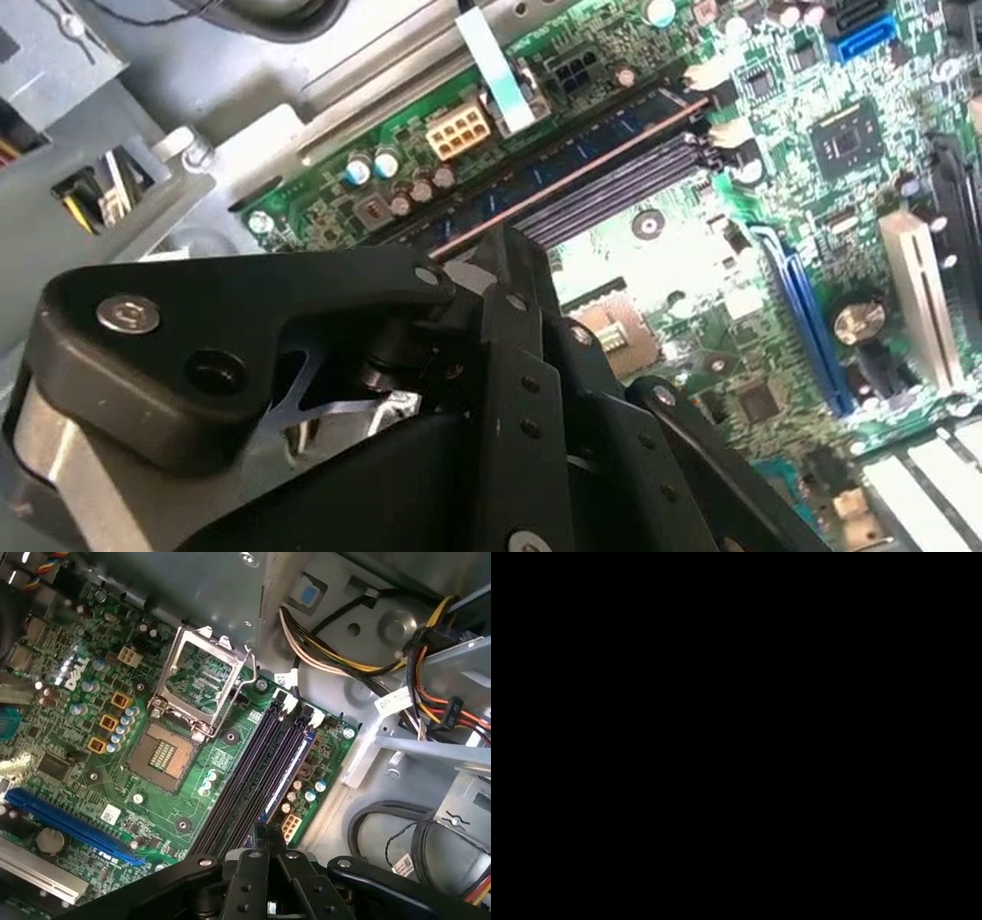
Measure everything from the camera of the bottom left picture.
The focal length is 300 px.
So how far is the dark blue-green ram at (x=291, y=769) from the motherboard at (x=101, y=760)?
Approx. 13.8 centimetres
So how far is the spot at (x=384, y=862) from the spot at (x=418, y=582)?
Approx. 20.8 centimetres
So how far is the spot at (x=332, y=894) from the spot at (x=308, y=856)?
Approx. 3.3 centimetres
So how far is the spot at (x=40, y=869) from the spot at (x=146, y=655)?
Approx. 17.2 centimetres
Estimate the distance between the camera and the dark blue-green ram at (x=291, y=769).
Approx. 19.5 centimetres
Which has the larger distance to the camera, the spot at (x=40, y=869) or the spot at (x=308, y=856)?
The spot at (x=40, y=869)
